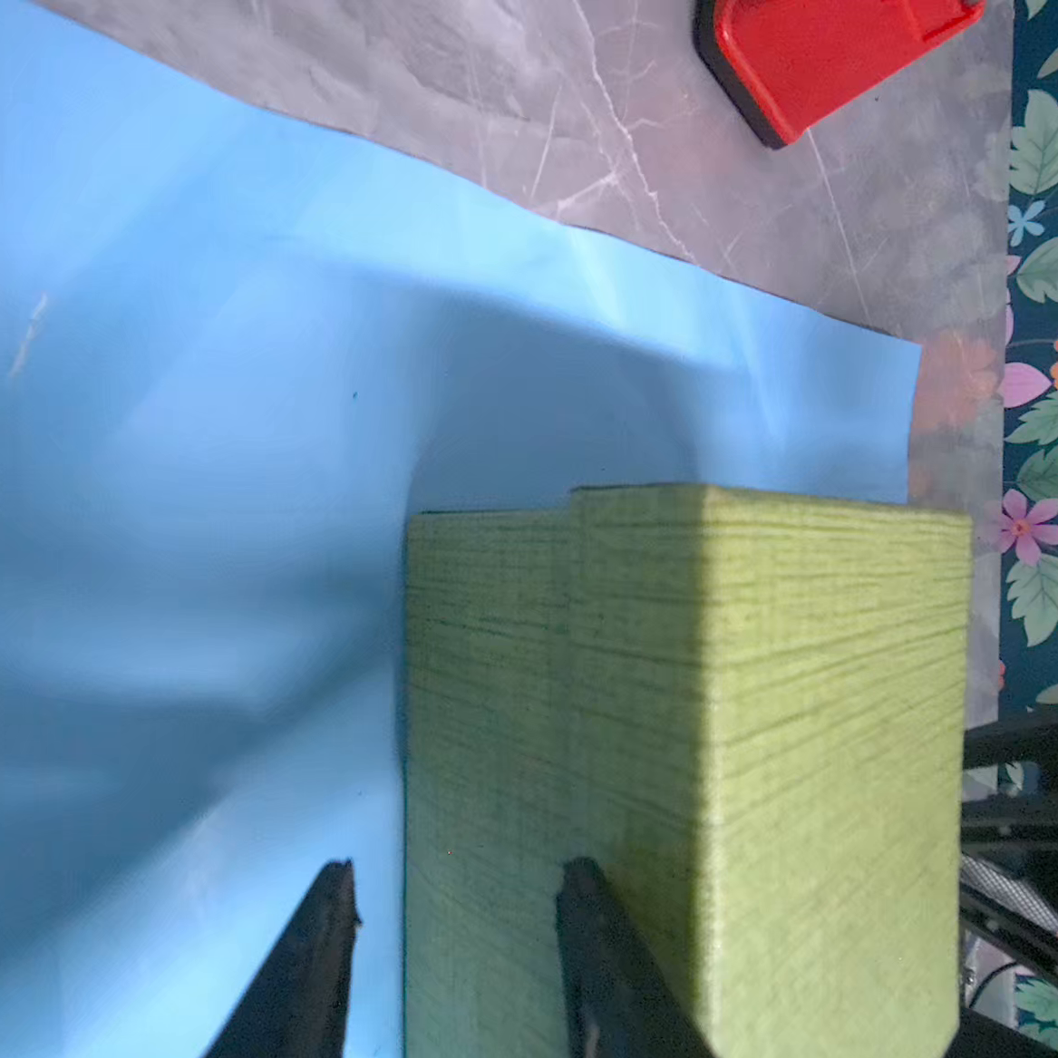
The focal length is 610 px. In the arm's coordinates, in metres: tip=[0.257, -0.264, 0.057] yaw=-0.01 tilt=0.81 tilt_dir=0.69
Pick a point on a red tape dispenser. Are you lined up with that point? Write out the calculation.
Red tape dispenser: pixel (797, 58)
Spot straight below the gripper: (324, 807)
Gap right in the picture ~ 0.152 m
Gap up in the picture ~ 0.205 m
Picture right, in the arm's axes = (cos(yaw), sin(yaw)) = (cos(-0.01), sin(-0.01)) = (1.000, -0.010)
Picture up, in the arm's axes = (-sin(yaw), cos(yaw)) = (0.010, 1.000)
Move = gap right * picture right + gap up * picture up = 0.152 * (1.000, -0.010) + 0.205 * (0.010, 1.000) = (0.154, 0.203) m
Target = tip + move = (0.257, -0.264) + (0.154, 0.203) = (0.411, -0.061) m
Length of the move = sqrt(0.154**2 + 0.203**2) = 0.255 m
Lined up (within 0.02 m)? 0.255 >= 0.02, so no
